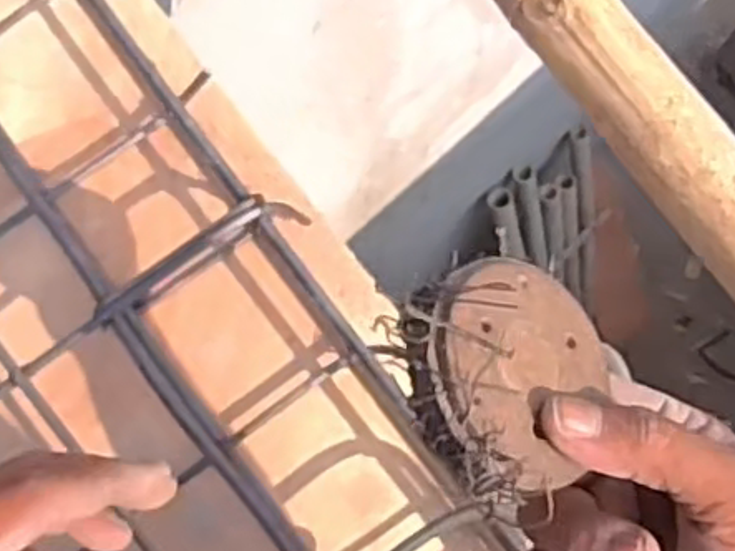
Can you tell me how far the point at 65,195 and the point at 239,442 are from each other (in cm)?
19.6

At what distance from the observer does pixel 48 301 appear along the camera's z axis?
664 millimetres

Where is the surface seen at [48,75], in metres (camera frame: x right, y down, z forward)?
(-0.215, -0.135, 0.689)

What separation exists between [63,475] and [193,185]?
0.36 meters

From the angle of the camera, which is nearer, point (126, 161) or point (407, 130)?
point (126, 161)

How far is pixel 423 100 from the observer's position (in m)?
1.68

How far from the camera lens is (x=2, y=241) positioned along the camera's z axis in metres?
0.66

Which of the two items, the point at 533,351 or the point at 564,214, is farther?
the point at 564,214

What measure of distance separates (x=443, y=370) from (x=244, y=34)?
0.87 metres

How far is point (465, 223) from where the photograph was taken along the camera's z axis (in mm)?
2701

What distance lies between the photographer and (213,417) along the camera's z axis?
2.049ft

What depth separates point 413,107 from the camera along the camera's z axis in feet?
5.50

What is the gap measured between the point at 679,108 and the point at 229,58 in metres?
0.67

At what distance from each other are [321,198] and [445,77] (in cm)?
29.4

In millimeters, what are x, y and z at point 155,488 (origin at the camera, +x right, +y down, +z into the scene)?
(-74, 74, 352)

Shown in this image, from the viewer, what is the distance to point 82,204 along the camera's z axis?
2.166 feet

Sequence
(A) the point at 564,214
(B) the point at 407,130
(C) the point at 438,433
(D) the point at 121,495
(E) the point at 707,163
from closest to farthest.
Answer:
(C) the point at 438,433 < (D) the point at 121,495 < (E) the point at 707,163 < (B) the point at 407,130 < (A) the point at 564,214

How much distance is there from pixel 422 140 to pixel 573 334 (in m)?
1.57

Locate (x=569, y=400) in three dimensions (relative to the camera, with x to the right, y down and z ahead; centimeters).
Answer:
(5.8, 3.6, 28.9)

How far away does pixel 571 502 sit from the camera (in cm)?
34.0

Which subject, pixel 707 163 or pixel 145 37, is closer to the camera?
pixel 707 163

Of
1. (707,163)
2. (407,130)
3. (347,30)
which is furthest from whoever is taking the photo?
(407,130)

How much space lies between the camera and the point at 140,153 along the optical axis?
67.1cm
